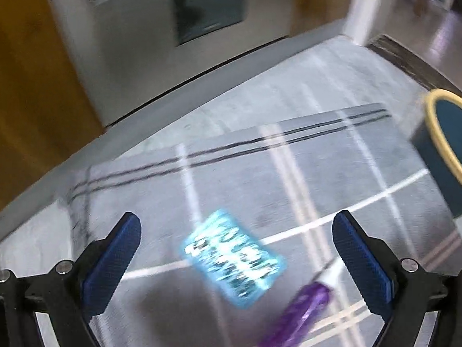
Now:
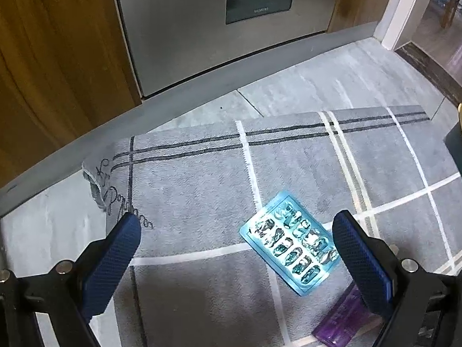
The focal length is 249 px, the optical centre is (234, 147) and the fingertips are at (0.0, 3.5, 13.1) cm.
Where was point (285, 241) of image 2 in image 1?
[222, 257]
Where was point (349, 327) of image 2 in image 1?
[291, 340]
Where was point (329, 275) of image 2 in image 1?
[269, 289]
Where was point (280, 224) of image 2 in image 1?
[217, 241]
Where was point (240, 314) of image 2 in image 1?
[182, 325]
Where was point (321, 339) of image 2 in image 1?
out of view
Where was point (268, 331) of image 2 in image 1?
[210, 342]
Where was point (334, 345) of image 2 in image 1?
out of view
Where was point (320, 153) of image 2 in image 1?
[260, 168]
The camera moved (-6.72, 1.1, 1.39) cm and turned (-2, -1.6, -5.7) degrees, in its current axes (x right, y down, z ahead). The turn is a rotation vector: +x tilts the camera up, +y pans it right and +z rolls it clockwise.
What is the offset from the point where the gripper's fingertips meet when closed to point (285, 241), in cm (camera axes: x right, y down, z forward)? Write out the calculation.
Same point in image 1: (222, 257)
Lens distortion: too large to triangulate
Depth: about 22.8 cm
Right of the camera: about 5.0 cm
Down from the camera: about 9.1 cm
Offset = (right, down, depth) - fingertips = (5.0, 9.1, 22.8) - (0.0, 3.5, 13.1) = (5.0, 5.6, 9.7) cm
If I closed now, would that point be between the fingertips? no
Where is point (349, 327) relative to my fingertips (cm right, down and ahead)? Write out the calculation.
Same point in image 1: (291, 340)
Lens distortion: too large to triangulate
Depth: about 16.9 cm
Right of the camera: about 10.8 cm
Down from the camera: about 16.9 cm
Offset = (right, down, depth) - fingertips = (10.8, 16.9, 16.9) - (0.0, 3.5, 13.1) = (10.8, 13.4, 3.8) cm
If I closed now, would that point be between the fingertips? no
